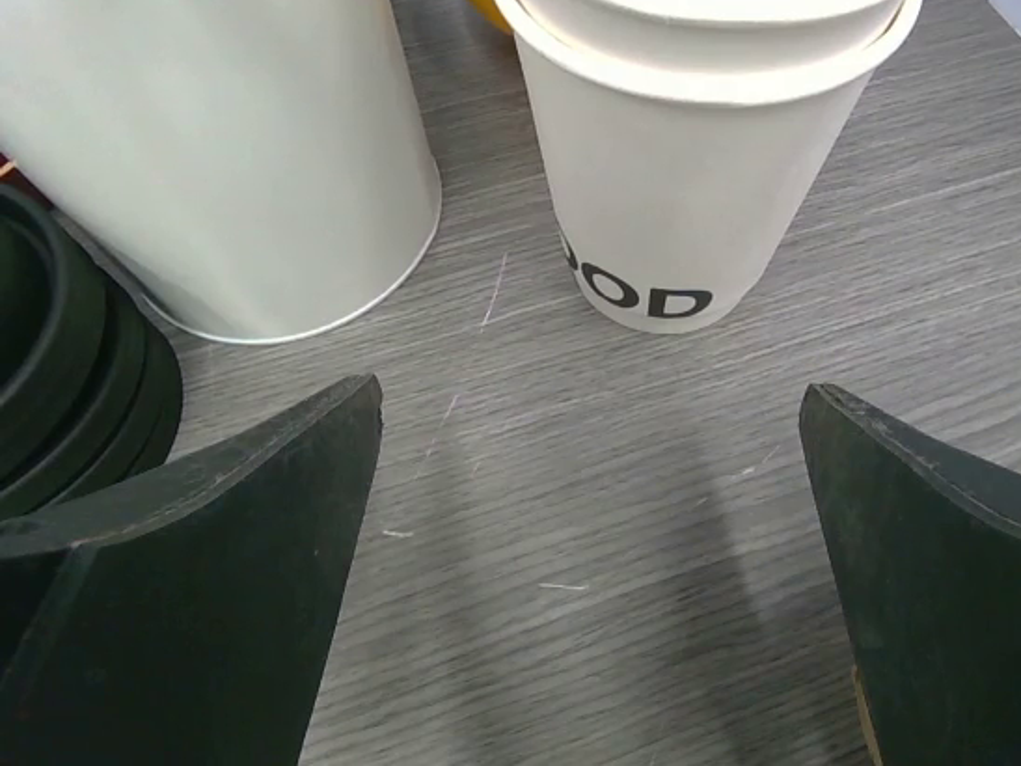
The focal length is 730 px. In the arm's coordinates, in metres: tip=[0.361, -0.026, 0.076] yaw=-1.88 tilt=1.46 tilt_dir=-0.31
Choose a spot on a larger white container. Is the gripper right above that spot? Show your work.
Larger white container: at (207, 116)
Going straight down, the gripper lands at: (591, 509)
Gap right in the image: about -0.081 m
Gap up in the image: about 0.053 m
Image right, in the arm's axes = (cos(yaw), sin(yaw)) = (cos(-1.88), sin(-1.88)) = (-0.304, -0.953)
Image up, in the arm's axes = (-sin(yaw), cos(yaw)) = (0.953, -0.304)
Move = gap right * image right + gap up * image up = -0.081 * (-0.304, -0.953) + 0.053 * (0.953, -0.304) = (0.075, 0.061) m
New position = tip + move = (0.361, -0.026) + (0.075, 0.061) = (0.436, 0.035) m
Distance to move = sqrt(0.075^2 + 0.061^2) = 0.097 m
Lined up (within 0.02 m)? 0.097 >= 0.02, so no
